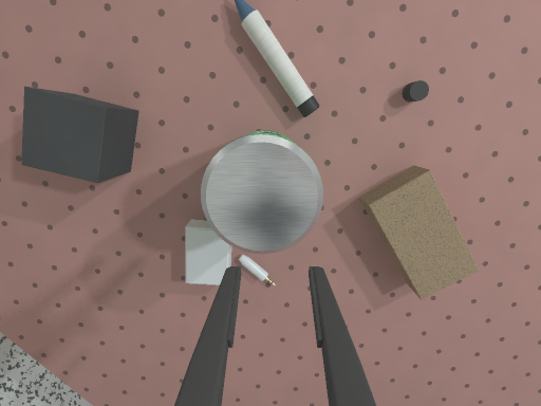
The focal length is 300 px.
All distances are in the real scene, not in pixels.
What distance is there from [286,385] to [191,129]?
0.998 ft

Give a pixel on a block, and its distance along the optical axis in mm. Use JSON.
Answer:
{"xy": [205, 254], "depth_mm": 276}

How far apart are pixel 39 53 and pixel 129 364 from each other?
325 mm

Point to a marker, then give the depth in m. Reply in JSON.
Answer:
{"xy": [276, 58], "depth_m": 0.240}

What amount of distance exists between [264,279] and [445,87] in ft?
0.814

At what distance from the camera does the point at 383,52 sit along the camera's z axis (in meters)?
0.255

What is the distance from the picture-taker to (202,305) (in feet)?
1.044

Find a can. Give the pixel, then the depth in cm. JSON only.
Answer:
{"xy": [262, 192], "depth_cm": 17.4}

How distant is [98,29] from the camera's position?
0.249 meters

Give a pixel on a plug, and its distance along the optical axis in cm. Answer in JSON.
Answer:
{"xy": [255, 269], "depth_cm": 29.7}

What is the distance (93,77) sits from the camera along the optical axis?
0.850ft

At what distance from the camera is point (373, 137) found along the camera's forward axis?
0.273 metres

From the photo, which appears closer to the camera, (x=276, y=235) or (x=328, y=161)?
(x=276, y=235)

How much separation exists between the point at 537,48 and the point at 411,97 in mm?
118

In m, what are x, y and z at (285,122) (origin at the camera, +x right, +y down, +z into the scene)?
(0.014, -0.074, 0.269)

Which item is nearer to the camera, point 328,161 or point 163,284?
point 328,161

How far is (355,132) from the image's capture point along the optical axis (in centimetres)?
27.2

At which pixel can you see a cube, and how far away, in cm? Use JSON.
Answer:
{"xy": [77, 135], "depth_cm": 21.6}

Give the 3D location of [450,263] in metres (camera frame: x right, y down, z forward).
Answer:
(0.166, 0.056, 0.273)

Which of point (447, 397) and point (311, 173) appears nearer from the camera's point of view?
point (311, 173)

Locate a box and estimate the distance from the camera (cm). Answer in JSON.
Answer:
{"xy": [418, 231], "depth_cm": 26.4}

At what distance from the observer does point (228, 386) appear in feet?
1.136

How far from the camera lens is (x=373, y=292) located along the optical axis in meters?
0.315
